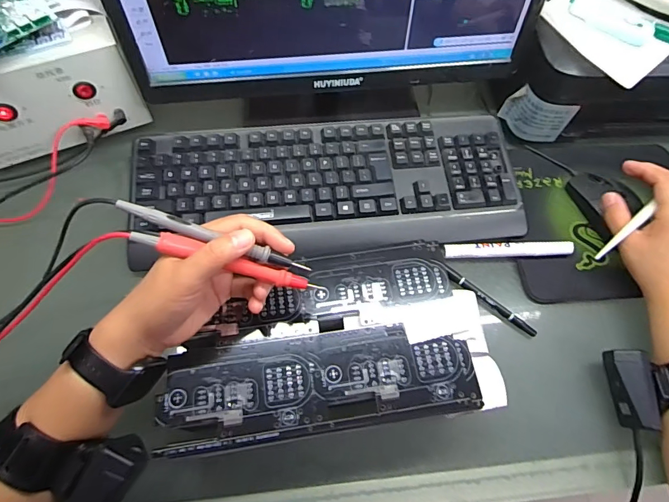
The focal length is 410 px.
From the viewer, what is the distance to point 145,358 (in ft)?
1.013

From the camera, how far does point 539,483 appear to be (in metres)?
0.368

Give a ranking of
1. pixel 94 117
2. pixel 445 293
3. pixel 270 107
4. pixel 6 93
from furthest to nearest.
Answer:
pixel 270 107
pixel 94 117
pixel 6 93
pixel 445 293

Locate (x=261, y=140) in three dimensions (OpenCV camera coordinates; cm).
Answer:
(-8.4, -12.9, 47.4)

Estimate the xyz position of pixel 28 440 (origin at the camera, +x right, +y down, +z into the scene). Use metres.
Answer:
(-0.210, 0.130, 0.280)

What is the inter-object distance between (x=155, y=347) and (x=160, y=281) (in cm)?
6.2

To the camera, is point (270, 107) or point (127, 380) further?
point (270, 107)

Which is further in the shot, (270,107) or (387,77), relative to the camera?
(270,107)

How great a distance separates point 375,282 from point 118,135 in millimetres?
380

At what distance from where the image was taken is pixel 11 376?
0.419 m

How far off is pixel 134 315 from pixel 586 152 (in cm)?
58.2

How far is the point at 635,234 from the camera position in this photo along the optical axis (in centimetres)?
41.8

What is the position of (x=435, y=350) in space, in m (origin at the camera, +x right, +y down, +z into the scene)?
(0.084, 0.083, 0.340)

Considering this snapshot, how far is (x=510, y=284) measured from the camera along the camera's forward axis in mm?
453

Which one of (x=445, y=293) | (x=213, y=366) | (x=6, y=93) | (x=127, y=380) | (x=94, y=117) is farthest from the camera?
(x=94, y=117)

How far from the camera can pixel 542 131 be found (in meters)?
0.512

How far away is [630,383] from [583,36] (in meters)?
0.360

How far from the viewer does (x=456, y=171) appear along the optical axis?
475mm

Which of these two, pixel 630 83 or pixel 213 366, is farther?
pixel 630 83

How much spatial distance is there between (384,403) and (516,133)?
0.397m

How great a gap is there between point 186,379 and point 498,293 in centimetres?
32.4

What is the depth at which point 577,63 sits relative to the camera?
44.0cm

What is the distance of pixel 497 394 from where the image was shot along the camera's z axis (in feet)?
1.136
